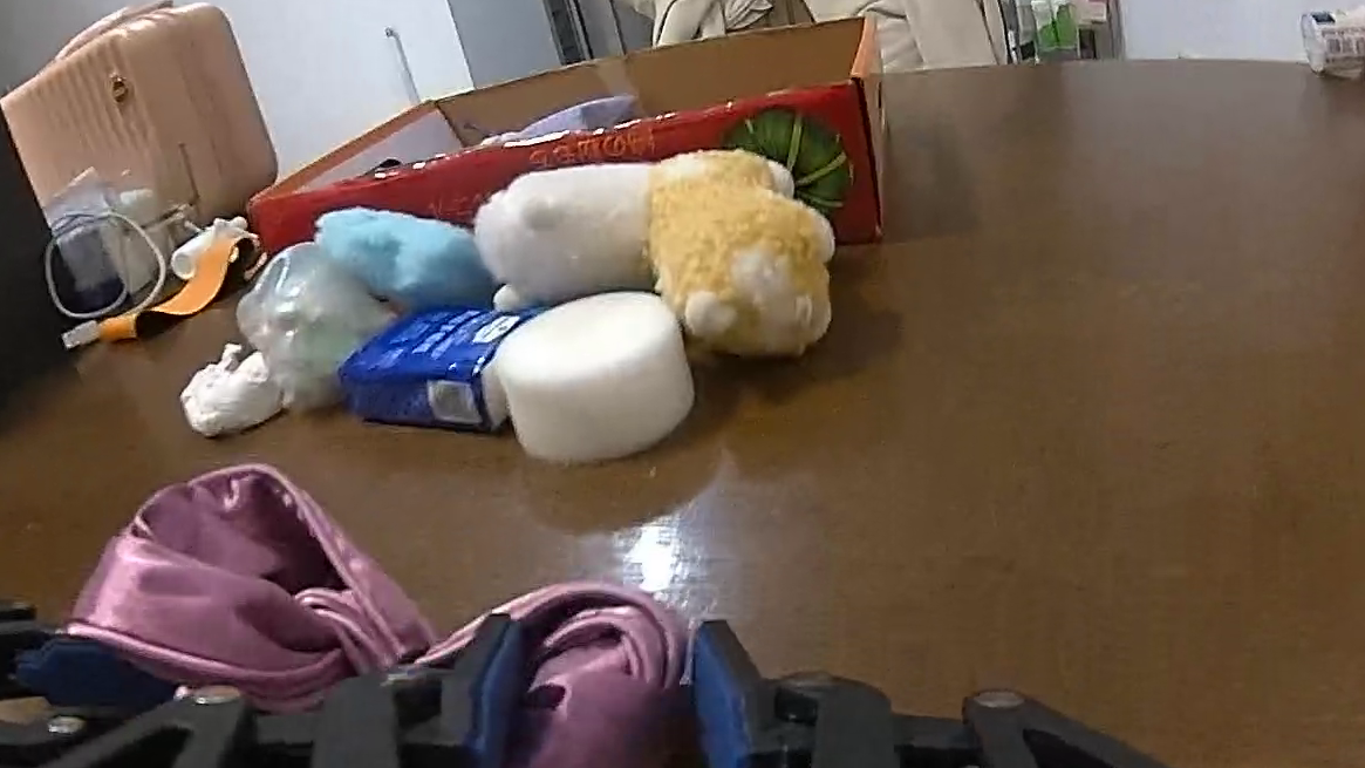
Quick check: width of the white tissue near (594, 375), in inches? No need to be exact. Digits only.

2

What is the distance between the low red cardboard box near (790, 95) and the white tissue near (594, 375), measured point to point, in inches? No need to be exact. Digits only.

6

